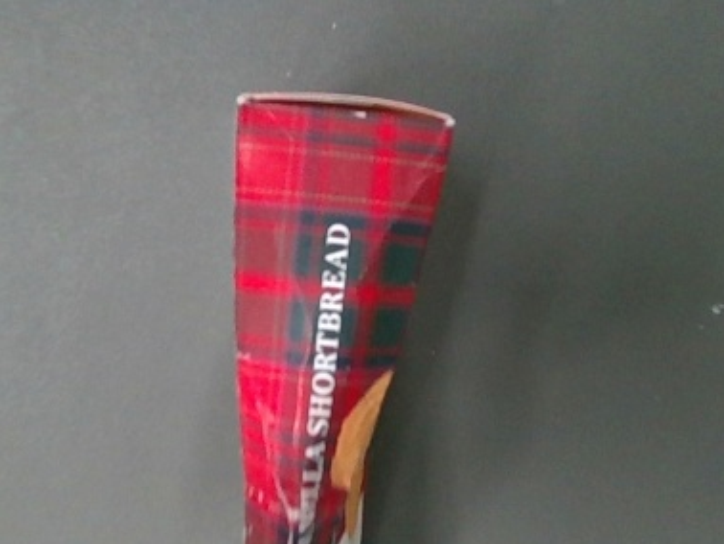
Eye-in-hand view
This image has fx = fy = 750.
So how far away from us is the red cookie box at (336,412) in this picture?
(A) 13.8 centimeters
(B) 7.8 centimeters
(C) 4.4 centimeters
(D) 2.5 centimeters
A
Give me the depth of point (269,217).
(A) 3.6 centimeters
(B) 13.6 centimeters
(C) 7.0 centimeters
B
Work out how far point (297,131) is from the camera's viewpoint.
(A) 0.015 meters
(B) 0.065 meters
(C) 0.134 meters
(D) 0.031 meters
C
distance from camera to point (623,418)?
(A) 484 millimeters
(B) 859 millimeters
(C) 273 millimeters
C
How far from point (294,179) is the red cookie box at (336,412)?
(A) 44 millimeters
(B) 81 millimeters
A
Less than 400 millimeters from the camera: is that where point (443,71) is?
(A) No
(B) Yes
B
